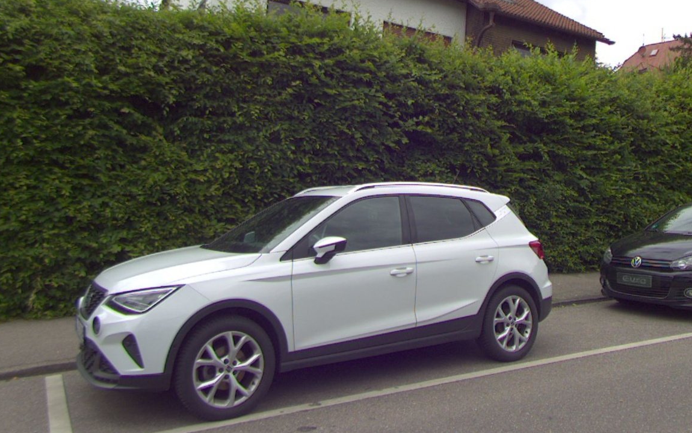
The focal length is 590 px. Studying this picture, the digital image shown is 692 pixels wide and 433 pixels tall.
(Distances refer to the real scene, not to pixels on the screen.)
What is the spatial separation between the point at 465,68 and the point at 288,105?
10.8 ft

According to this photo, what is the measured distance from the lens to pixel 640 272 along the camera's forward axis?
22.7 ft

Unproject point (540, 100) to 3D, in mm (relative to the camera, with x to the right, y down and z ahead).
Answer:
(3628, -2073, 10728)

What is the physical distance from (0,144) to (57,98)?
804 millimetres

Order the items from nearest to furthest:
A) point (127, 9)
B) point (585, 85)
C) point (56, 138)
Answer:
point (56, 138), point (127, 9), point (585, 85)

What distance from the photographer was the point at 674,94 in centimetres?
1256

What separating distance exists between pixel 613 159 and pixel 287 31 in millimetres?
6819

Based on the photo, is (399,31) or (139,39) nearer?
(139,39)

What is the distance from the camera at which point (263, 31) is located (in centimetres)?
867

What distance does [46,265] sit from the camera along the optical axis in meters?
7.18

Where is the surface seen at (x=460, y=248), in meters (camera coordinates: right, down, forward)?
(0.97, 0.26, 4.97)

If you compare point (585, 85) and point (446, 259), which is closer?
point (446, 259)

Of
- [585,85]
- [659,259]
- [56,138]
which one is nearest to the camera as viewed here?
[659,259]

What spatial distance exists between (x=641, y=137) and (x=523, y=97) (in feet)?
9.86

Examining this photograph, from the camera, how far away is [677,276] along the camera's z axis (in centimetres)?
670

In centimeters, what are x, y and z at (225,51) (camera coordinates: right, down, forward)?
(-166, -219, 817)

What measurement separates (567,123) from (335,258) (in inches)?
312

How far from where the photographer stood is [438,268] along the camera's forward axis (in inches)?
190

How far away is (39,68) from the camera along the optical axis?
750cm

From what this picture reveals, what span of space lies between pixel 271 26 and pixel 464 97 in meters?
3.29

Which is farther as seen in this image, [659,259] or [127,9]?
[127,9]

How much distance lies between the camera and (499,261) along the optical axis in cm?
517

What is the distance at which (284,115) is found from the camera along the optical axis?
8544 millimetres
